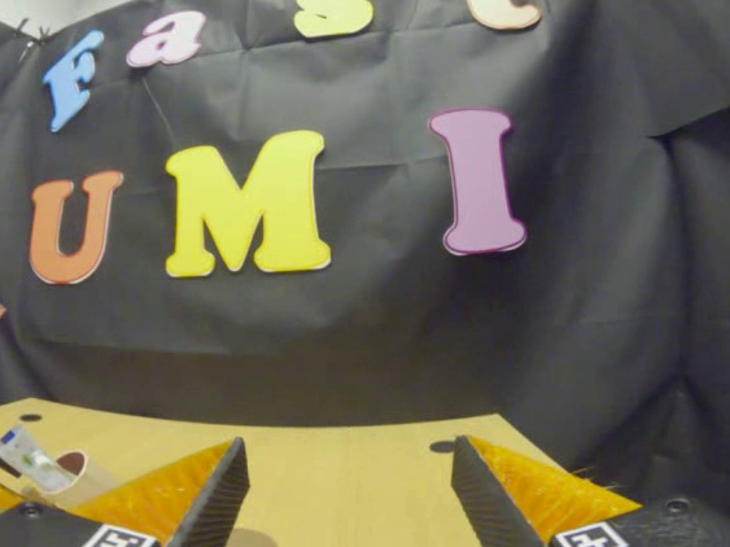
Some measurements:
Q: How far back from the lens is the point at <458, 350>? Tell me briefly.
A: I'd estimate 28.6 inches.
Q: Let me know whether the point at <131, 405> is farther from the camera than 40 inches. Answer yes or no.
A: no
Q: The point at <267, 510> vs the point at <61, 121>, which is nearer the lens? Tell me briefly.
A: The point at <267, 510> is closer.
